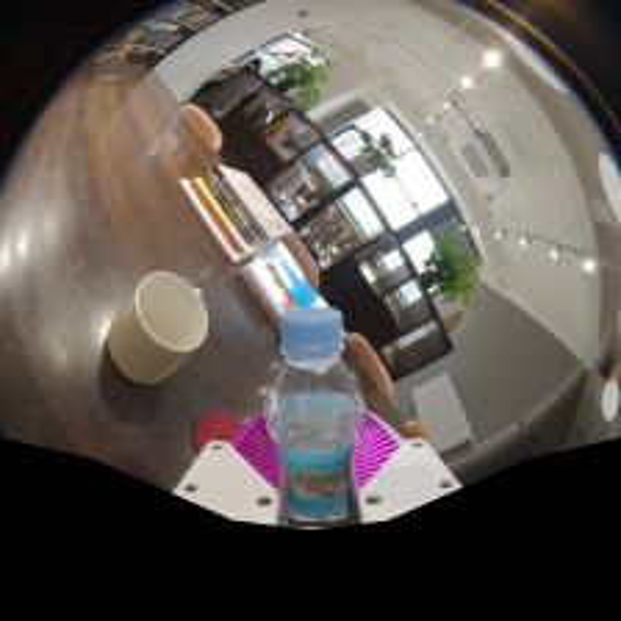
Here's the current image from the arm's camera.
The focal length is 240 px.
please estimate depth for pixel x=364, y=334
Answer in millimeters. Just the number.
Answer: 1818
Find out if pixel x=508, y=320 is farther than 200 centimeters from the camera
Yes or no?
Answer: Yes.
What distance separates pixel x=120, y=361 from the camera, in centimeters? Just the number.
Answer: 17.3
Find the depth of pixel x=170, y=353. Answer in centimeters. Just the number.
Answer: 17.2
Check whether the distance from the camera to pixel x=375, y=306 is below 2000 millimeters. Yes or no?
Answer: Yes.
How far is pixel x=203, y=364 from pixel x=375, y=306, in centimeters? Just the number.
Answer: 155.0
